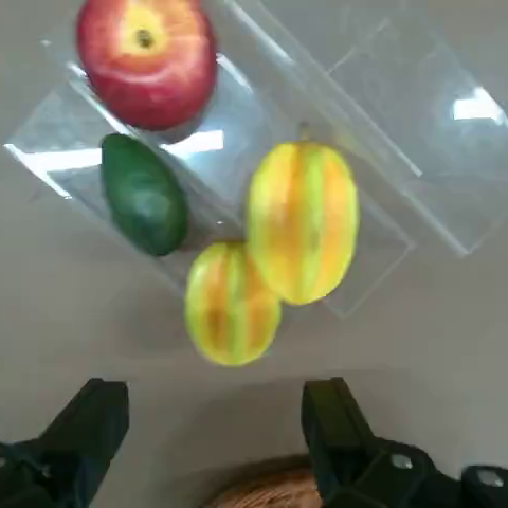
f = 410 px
- I need the width of the green fruit.
- 2.1 inches
- From the camera, how far is the red apple?
- 8.1 inches
